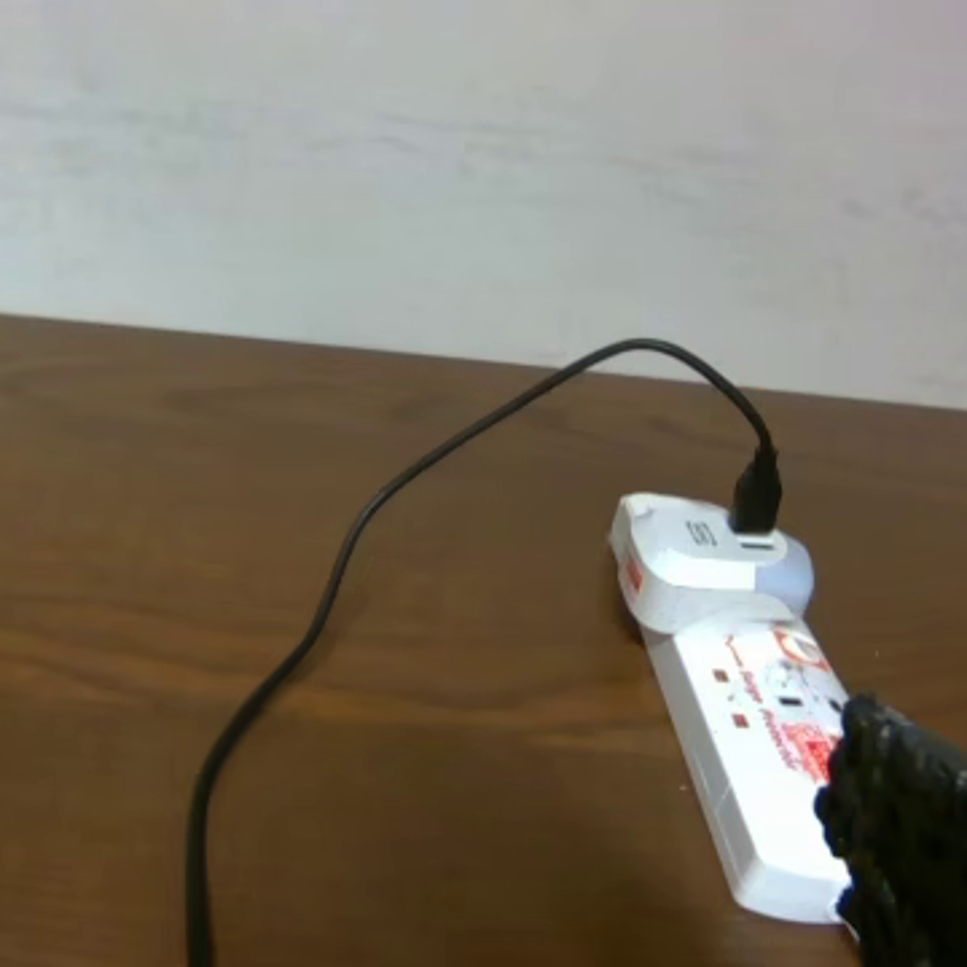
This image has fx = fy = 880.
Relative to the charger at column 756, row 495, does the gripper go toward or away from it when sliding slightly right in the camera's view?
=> toward
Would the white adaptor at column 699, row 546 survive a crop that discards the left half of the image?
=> yes
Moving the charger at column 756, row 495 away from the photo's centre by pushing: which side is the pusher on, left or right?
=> left
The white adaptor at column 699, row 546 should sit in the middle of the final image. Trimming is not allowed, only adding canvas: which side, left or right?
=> right
